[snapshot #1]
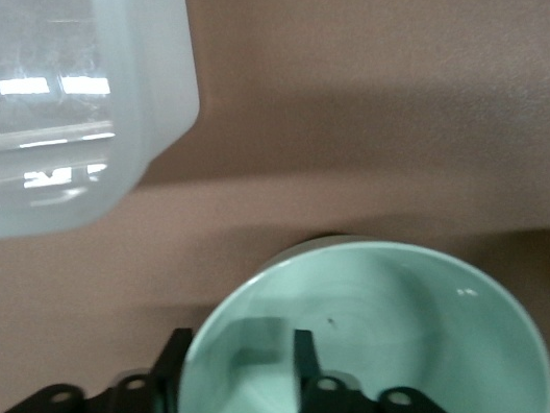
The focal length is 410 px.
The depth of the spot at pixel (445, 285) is 0.144 metres.
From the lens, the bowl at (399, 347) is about 0.164 metres away.
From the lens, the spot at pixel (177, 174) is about 0.154 metres away.
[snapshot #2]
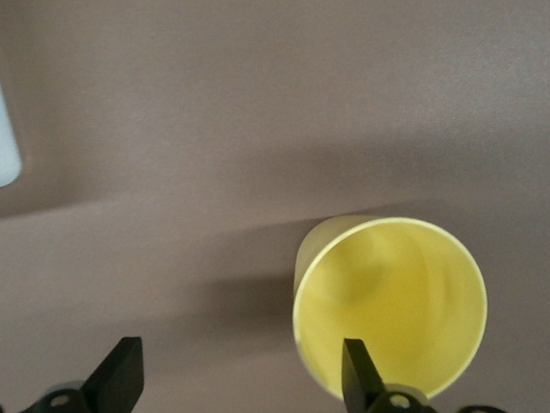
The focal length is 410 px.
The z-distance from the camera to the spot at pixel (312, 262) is 0.153 metres.
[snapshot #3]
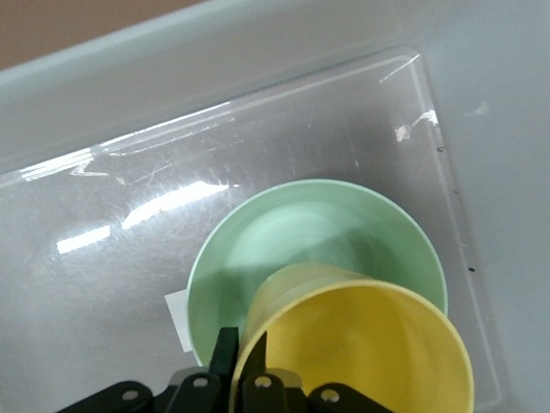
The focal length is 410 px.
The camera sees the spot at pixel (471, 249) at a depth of 0.230 metres.
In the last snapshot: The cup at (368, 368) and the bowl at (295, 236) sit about 0.075 metres from each other.
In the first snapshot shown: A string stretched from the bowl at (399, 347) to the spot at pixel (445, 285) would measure 0.037 metres.
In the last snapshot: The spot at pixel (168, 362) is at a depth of 0.232 metres.
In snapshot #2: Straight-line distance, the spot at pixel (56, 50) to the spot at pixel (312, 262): 0.178 metres.
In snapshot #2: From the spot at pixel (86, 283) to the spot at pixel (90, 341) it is 0.036 metres.
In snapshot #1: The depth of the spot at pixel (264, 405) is 0.172 metres.
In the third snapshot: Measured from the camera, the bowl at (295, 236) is 0.218 metres away.
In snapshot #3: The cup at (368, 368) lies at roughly 0.193 metres from the camera.
